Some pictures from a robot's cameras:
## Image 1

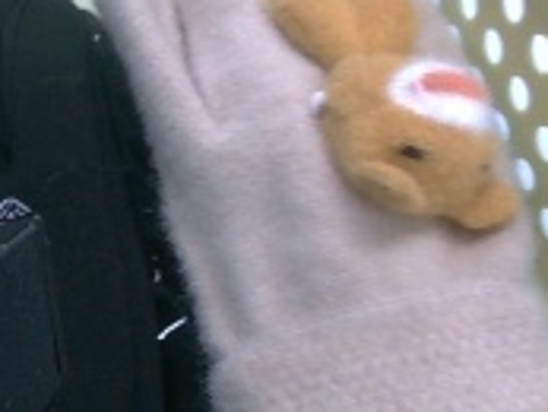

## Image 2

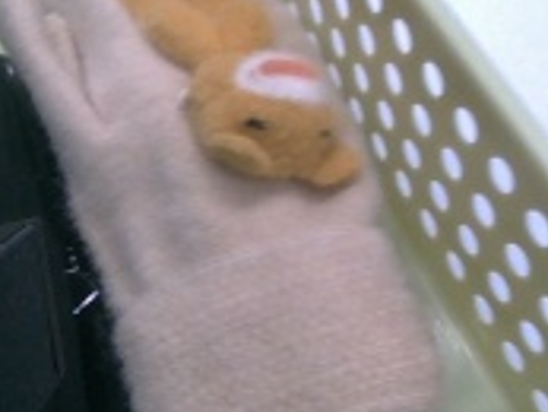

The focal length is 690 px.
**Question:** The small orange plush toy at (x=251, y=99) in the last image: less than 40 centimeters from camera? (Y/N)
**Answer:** Y

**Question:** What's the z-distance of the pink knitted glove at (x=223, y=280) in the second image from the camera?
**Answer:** 16.9 centimeters

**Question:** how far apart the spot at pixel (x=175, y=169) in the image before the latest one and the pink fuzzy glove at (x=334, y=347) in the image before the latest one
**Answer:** 5.7 centimeters

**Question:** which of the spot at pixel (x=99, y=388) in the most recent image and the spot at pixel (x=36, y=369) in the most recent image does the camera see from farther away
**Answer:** the spot at pixel (x=99, y=388) in the most recent image

